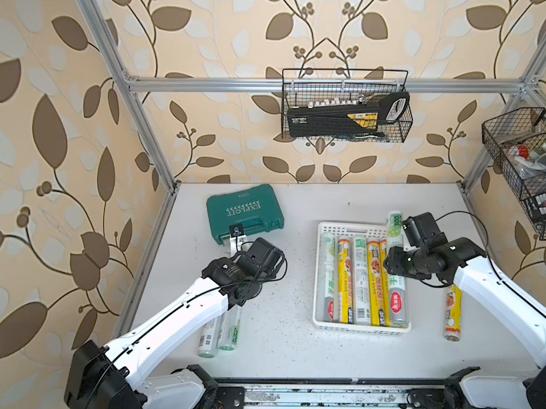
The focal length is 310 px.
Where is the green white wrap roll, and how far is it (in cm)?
(361, 254), 97.5 cm
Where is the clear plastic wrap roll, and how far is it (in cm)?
(207, 347), 81.0 cm
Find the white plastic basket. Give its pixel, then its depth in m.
(357, 227), 1.002 m
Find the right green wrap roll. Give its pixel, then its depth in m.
(398, 306), 0.748 m
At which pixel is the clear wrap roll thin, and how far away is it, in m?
(229, 321), 0.847 m
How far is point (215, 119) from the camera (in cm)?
104.3
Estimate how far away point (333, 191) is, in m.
1.24
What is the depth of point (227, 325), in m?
0.84
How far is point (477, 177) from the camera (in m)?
1.21
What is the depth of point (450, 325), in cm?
84.7
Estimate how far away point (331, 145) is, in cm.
112.3
